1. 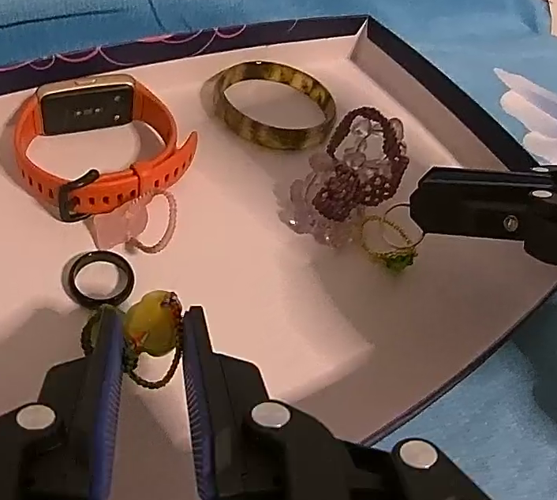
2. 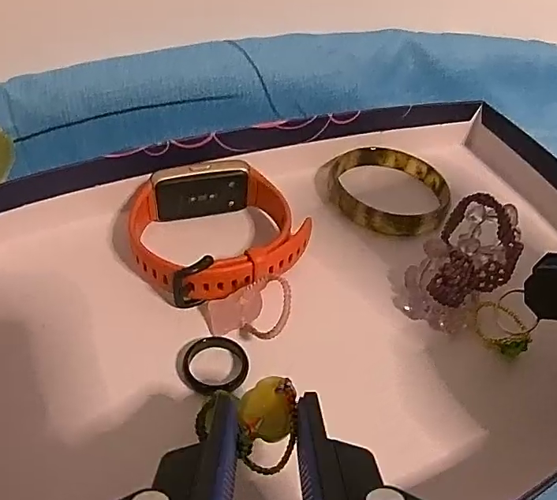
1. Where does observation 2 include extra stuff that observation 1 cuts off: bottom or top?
top
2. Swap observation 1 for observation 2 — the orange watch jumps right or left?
right
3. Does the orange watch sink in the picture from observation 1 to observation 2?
yes
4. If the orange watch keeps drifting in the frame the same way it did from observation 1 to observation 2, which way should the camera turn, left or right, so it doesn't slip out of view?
right
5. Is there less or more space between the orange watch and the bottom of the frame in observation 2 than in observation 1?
less
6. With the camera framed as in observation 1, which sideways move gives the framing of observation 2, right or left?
left
